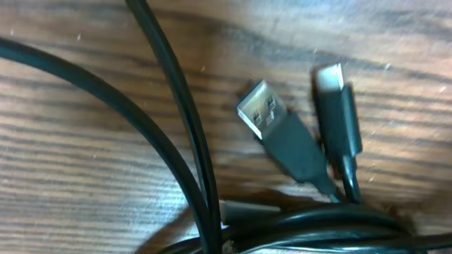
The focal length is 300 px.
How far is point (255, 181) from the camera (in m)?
0.110
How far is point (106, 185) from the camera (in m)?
0.109
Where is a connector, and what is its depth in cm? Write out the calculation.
Location: (277, 126)
Edge pixels: (272, 157), (307, 131)
Size in pixels = √((307 - 272)² + (157 - 131)²) = 44 px
True size ≈ 1.4 cm
Distance from the camera = focal length × true size / size in pixels = 300 × 1.4 / 44 = 9.5 cm
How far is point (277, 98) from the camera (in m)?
0.094
